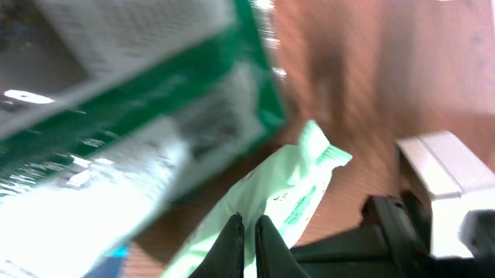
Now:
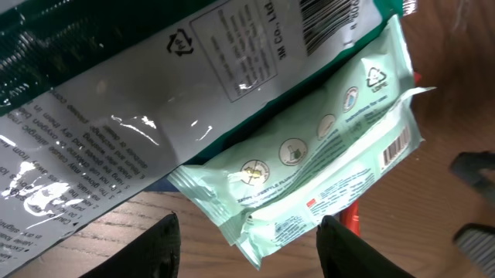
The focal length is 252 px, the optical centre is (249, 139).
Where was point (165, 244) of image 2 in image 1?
on the gripper
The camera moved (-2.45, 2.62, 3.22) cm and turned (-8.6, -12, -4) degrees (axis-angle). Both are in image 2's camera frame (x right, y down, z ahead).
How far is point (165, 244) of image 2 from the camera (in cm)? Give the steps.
In image 1: it moves with the camera, so can't triangulate
Depth ≈ 7.9 cm
